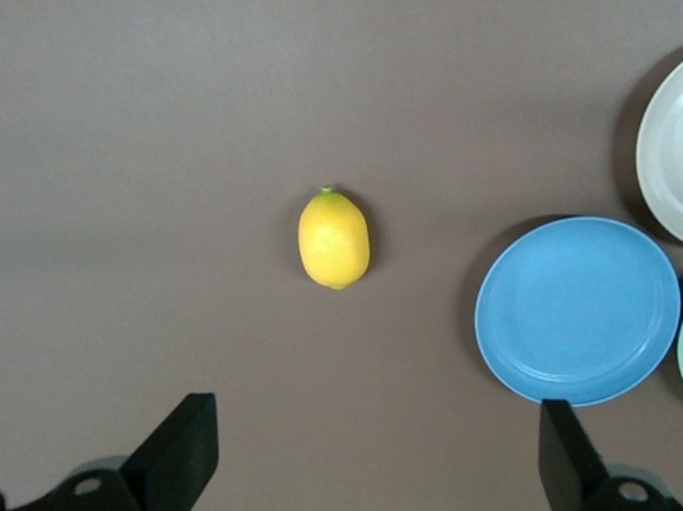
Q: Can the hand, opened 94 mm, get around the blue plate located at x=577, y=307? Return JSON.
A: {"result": false}
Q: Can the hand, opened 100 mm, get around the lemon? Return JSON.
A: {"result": true}
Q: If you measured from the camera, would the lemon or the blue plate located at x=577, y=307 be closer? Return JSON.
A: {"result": "lemon"}
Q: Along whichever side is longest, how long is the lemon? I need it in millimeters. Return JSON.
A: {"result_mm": 92}
